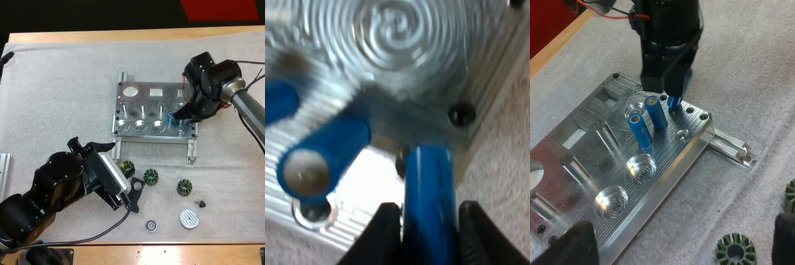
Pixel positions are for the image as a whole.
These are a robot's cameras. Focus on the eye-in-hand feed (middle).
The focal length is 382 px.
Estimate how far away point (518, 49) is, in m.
0.142
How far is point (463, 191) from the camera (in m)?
0.216
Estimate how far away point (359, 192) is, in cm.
15.8
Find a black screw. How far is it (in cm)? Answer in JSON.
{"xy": [462, 114], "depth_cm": 14.7}
